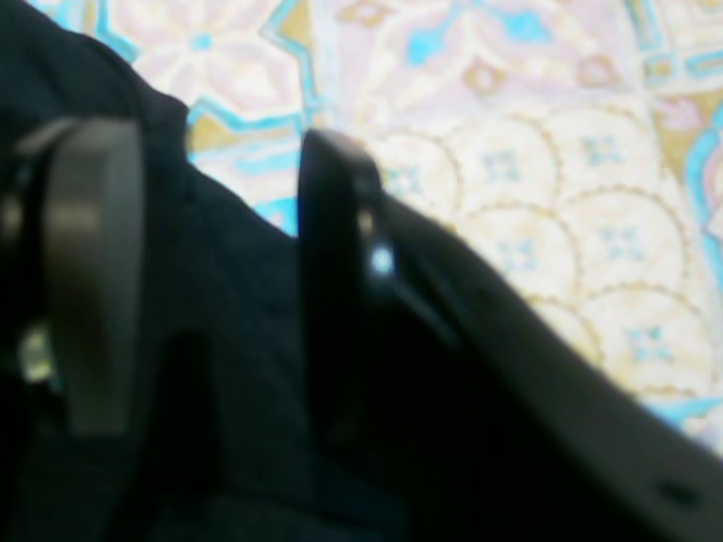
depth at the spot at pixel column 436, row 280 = 3.3 inches
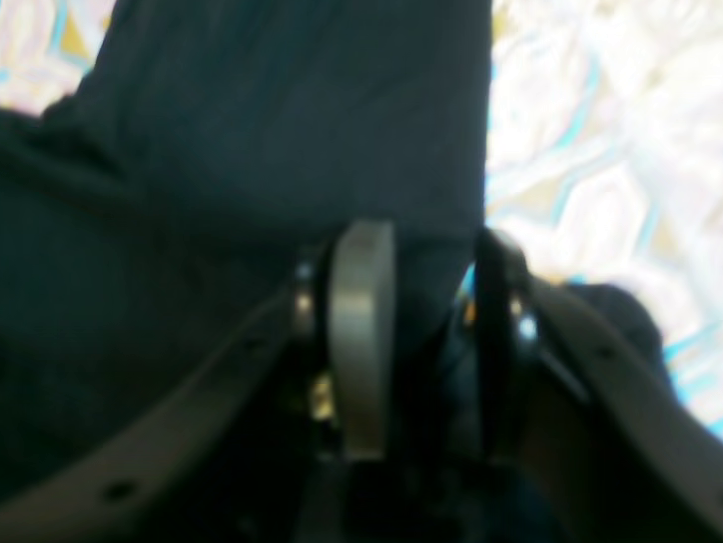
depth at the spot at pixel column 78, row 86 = 8.1 inches
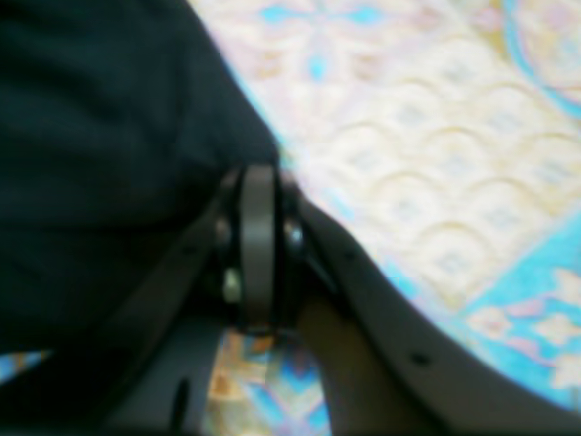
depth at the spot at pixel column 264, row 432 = 6.4 inches
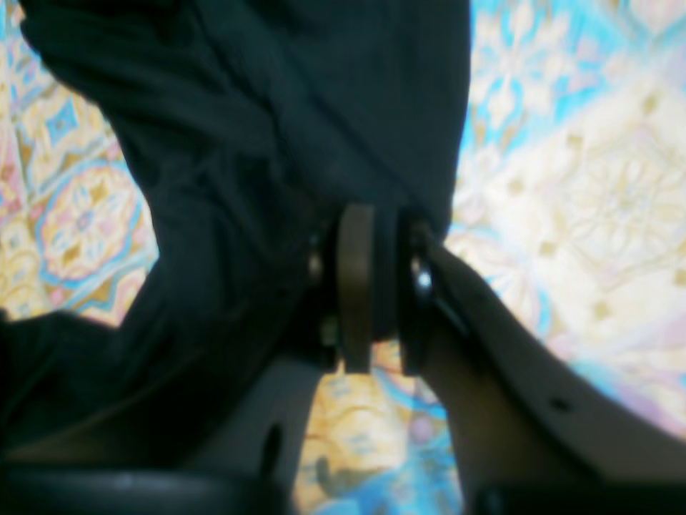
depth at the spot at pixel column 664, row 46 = 6.1 inches
